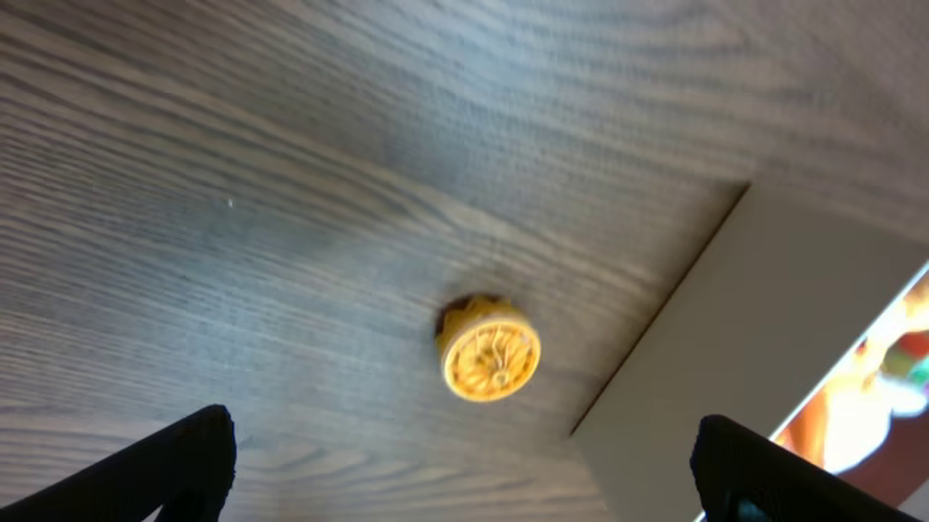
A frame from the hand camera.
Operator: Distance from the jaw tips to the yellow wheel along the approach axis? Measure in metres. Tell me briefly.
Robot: The yellow wheel lies ahead of the gripper tips, along the gripper axis, by 0.119m.
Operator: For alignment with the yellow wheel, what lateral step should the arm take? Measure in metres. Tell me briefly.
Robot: Measured left/right from the fingertips, the yellow wheel sits 0.011m right.
